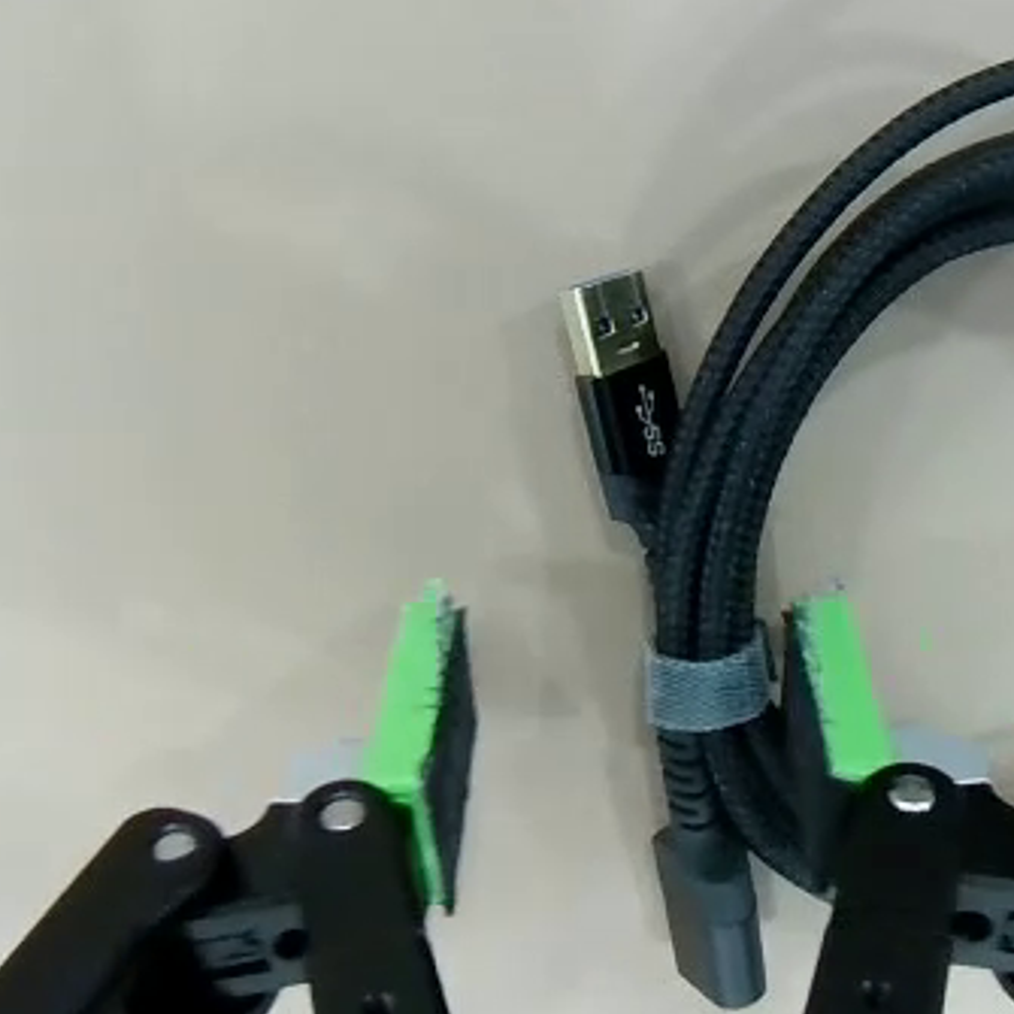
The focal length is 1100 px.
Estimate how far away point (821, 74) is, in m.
0.151
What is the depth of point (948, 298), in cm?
15.7
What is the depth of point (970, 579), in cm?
16.4
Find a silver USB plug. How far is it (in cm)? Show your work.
Position in the image: (625, 376)
Opposite edges: (601, 278), (653, 512)
Size in the image = sqrt((653 - 601)^2 + (512 - 278)^2) = 240 px
Physical size: about 3.3 cm
Distance from the camera = focal length * physical size / size in the image = 1100 * 3.3 / 240 = 15.1 cm
